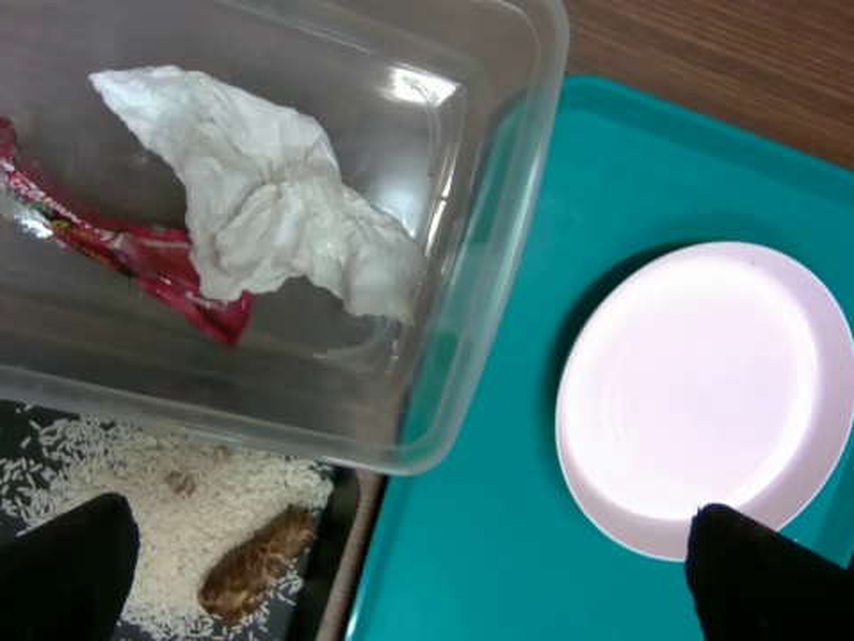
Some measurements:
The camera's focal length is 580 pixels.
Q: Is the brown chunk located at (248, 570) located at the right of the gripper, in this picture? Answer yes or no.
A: No.
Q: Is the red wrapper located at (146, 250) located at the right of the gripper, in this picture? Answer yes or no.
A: No.
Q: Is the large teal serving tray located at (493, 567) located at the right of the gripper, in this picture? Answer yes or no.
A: Yes.
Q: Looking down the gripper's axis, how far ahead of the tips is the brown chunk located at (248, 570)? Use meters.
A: Approximately 0.143 meters.
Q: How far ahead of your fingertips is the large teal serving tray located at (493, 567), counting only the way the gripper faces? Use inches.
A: Approximately 6.9 inches.
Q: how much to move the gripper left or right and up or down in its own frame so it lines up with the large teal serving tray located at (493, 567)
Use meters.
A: 0.048 meters right; 0.212 meters down.
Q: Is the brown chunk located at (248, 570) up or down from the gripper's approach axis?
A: Down.
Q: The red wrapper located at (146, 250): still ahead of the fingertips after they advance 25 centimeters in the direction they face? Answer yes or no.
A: No.
